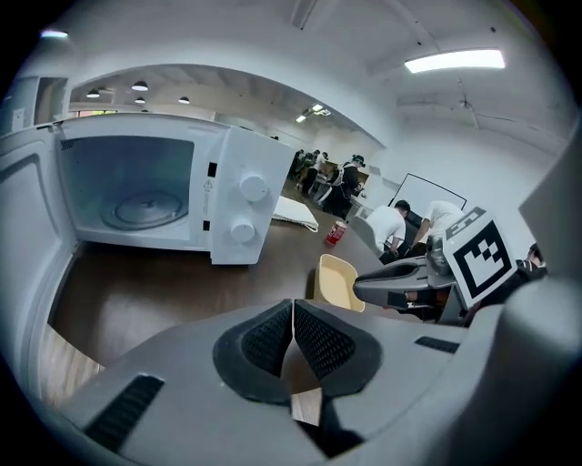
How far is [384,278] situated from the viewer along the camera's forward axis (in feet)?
0.508

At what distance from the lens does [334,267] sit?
1.276 ft

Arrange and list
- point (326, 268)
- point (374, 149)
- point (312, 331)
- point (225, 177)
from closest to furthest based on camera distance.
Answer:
point (312, 331) < point (225, 177) < point (326, 268) < point (374, 149)

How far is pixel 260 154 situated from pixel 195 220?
0.521 feet

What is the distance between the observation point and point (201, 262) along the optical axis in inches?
9.87

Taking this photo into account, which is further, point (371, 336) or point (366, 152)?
point (366, 152)

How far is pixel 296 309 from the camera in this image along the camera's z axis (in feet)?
0.335

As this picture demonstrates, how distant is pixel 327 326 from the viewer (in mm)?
65

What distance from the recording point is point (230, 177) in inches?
6.63

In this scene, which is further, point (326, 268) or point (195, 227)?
point (326, 268)

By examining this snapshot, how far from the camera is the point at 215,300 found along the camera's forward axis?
20.4cm

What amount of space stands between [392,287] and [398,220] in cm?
157.1

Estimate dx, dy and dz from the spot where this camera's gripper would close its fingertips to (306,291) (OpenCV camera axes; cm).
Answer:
(2.8, 8.2, 18.9)

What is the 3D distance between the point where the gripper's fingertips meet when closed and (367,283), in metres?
0.111

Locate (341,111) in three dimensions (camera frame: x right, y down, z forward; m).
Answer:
(0.917, -2.221, 1.944)

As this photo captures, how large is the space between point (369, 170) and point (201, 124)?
12.377ft

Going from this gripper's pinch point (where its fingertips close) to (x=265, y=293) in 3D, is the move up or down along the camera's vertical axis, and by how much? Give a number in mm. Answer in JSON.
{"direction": "down", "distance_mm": 68}

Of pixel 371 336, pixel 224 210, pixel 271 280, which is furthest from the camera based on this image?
pixel 271 280

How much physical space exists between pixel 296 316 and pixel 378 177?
3.628 meters

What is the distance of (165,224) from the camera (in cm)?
22.7

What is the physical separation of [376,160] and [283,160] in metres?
3.705

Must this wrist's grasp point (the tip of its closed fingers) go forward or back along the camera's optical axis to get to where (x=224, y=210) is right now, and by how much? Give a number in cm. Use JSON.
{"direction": "forward", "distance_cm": 8.2}

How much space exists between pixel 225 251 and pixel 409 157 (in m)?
3.470

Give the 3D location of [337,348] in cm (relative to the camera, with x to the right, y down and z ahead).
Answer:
(2.4, 5.9, 5.6)

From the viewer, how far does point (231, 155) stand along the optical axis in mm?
153

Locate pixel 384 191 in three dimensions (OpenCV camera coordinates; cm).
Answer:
(205.8, -91.4, 264.0)

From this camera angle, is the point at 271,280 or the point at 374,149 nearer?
the point at 271,280
